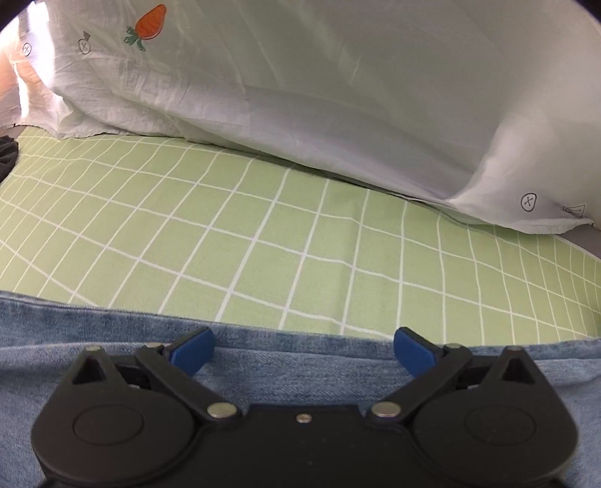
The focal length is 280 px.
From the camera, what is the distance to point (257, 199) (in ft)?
0.747

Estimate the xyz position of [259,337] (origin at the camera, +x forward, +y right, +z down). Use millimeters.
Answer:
(144, -25, 41)

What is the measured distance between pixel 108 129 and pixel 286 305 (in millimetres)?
333

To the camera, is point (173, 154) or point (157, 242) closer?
point (157, 242)

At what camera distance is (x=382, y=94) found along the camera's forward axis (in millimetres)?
181

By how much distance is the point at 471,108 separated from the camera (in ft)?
0.558

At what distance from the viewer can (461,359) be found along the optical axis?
0.248ft

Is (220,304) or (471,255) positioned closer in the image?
(220,304)

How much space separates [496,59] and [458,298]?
187mm

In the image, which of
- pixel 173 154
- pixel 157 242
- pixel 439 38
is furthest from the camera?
pixel 173 154

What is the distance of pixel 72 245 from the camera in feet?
0.559

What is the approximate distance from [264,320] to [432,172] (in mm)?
196

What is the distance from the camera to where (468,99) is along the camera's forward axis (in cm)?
16.4

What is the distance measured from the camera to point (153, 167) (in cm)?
23.7

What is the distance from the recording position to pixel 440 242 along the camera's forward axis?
0.233 meters

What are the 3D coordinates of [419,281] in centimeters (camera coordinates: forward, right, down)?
(20.4, 8.6, 1.6)

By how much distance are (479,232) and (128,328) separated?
1.035 ft

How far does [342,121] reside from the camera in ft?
0.701

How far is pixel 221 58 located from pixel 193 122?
7.6cm

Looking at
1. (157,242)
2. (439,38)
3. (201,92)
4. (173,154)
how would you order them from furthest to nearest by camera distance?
(173,154), (201,92), (157,242), (439,38)

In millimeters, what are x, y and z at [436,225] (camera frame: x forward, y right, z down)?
(245, 123, -33)

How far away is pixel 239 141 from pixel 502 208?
0.936ft

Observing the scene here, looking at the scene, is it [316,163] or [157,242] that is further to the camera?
[316,163]
